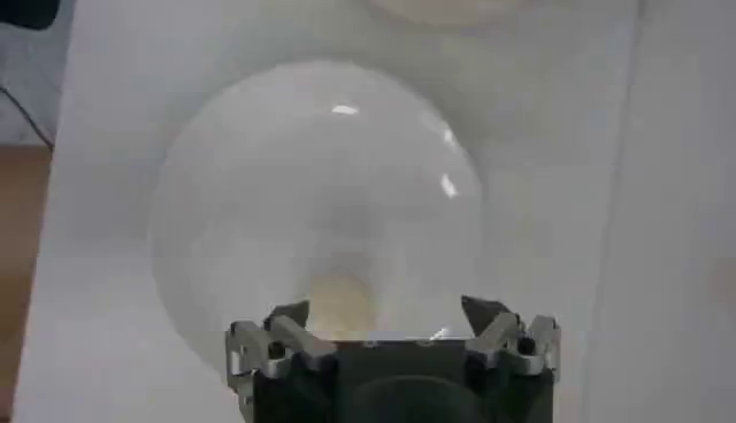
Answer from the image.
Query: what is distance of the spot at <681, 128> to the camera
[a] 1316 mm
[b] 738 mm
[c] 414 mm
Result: c
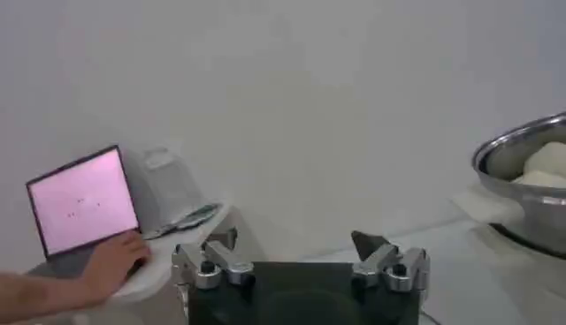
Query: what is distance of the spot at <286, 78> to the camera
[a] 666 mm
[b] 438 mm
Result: a
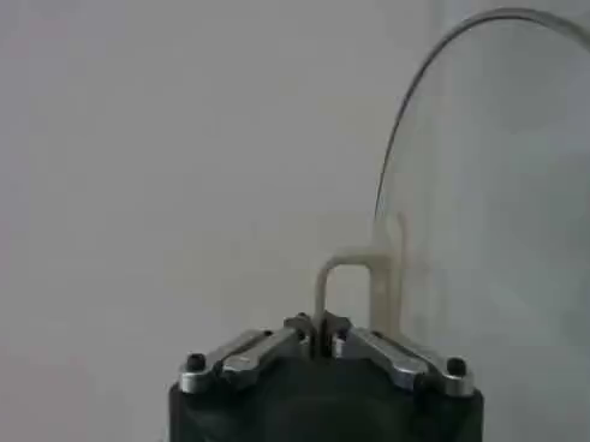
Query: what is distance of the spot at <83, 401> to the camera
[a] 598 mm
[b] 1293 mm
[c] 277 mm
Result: a
